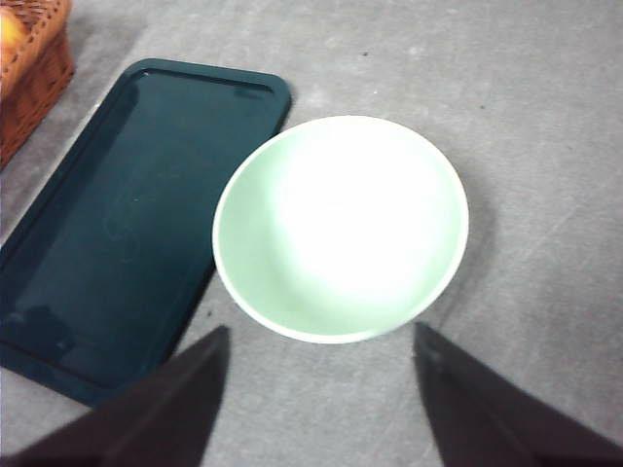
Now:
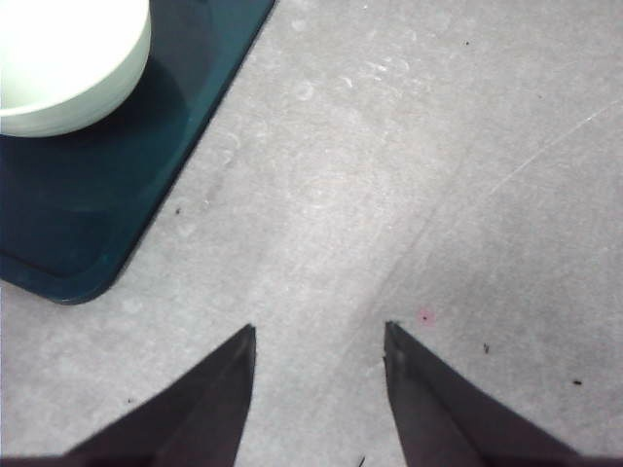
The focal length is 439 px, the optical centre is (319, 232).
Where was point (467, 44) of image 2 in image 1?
[482, 108]
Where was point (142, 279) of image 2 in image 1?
hidden
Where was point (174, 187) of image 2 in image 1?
[207, 291]
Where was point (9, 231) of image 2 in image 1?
[68, 347]
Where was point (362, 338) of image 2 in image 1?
[394, 435]
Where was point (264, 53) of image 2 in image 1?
hidden
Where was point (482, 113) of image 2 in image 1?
[506, 175]
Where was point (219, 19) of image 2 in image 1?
[242, 131]
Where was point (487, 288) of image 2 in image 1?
[532, 369]
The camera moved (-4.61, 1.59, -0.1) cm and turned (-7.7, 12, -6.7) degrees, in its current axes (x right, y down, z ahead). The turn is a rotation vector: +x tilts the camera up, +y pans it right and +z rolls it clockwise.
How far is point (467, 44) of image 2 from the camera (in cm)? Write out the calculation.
Same point in image 1: (482, 108)
Lens distortion: small
With the camera's turn undone = (482, 108) rotated by (7.7, -12, 6.7) degrees = (405, 65)
Parallax in x = 405 - 467 = -62 px
Pixels from centre = 405 - 319 = 86 px
Depth = (focal length * move right - pixels from centre * move ahead) / parallax = (439 * (-4.61) - 86 * (-0.1)) / (-62) = (-2023.79 - (-8.6)) / (-62) = -2015.19 / (-62) = 32.5 cm
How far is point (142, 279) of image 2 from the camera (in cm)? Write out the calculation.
Same point in image 1: hidden, so can't triangulate
Estimated depth ≈ 24.8 cm
